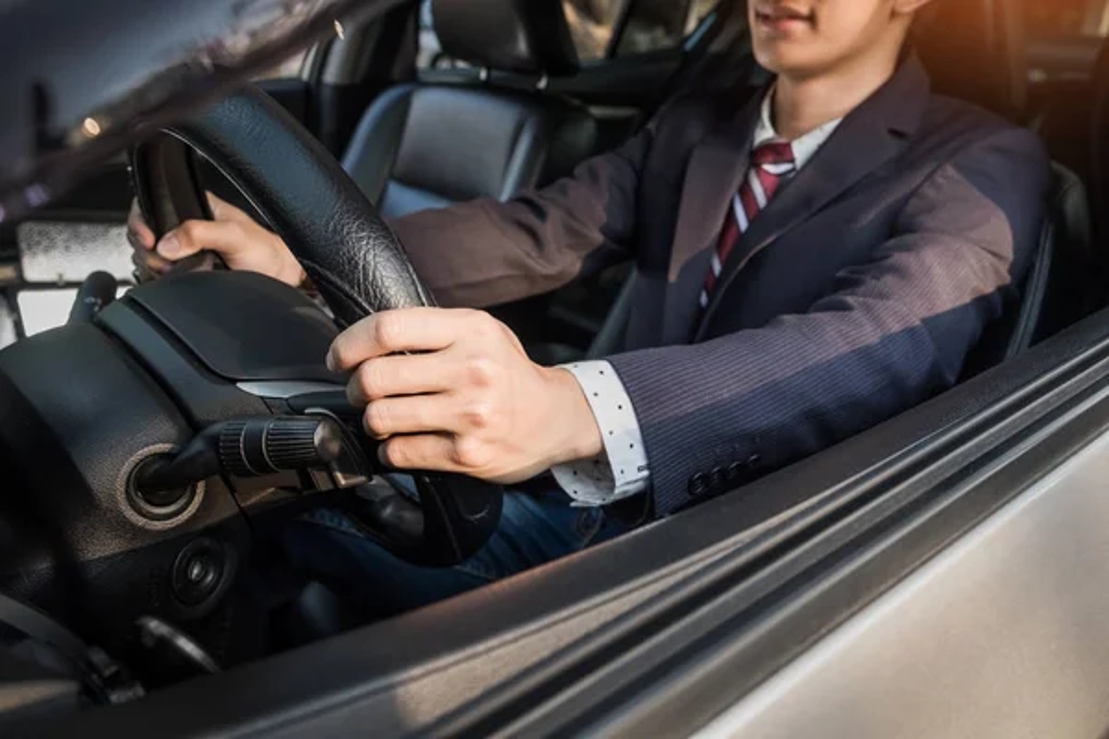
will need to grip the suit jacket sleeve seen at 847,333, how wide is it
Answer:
0.5ft
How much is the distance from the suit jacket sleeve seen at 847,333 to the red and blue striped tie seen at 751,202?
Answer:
1.4ft
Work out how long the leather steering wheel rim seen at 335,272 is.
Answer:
1.2ft
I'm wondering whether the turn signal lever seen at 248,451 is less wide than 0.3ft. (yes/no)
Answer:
Yes
